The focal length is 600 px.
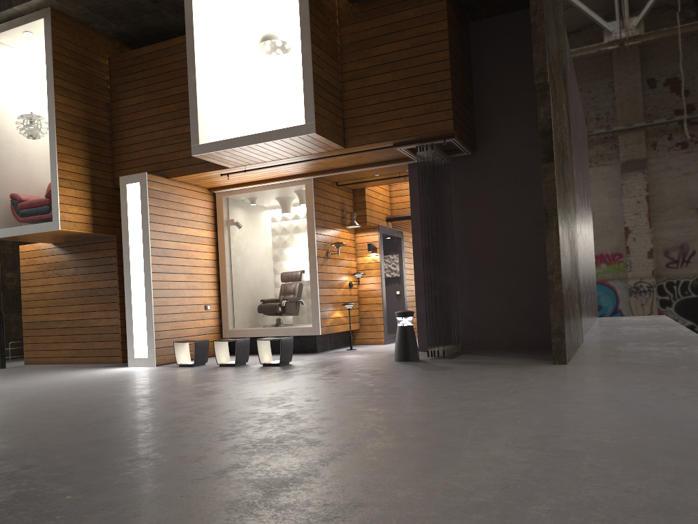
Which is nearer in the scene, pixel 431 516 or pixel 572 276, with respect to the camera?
pixel 431 516

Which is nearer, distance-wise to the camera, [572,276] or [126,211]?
[572,276]

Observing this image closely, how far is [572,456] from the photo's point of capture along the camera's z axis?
304 centimetres

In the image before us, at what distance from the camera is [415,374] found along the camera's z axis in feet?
22.0

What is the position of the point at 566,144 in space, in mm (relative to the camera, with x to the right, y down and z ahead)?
(3172, -2149, 8821)

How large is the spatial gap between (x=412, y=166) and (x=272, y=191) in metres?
2.64

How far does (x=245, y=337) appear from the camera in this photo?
11141mm

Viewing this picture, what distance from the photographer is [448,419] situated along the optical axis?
415 centimetres

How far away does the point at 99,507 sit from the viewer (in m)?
2.63

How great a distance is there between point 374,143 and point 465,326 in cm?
313

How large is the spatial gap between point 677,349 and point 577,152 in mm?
5816

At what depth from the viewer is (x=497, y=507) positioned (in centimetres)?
237

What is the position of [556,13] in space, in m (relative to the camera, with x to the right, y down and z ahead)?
(2.94, -3.95, 8.56)

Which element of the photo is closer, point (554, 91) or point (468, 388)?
point (468, 388)

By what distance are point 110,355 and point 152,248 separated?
89.6 inches

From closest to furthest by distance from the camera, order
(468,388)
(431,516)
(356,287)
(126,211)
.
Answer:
1. (431,516)
2. (468,388)
3. (126,211)
4. (356,287)

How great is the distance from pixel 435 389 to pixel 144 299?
5.80 meters

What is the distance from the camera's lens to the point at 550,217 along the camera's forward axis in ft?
22.9

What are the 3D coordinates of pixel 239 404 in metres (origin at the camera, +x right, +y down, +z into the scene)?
(-0.96, 0.98, 5.29)

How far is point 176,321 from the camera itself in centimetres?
1007

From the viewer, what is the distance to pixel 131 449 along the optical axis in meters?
3.72

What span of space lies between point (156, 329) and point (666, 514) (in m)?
8.52

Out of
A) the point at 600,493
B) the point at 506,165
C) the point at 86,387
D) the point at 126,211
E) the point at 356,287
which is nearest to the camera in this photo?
the point at 600,493
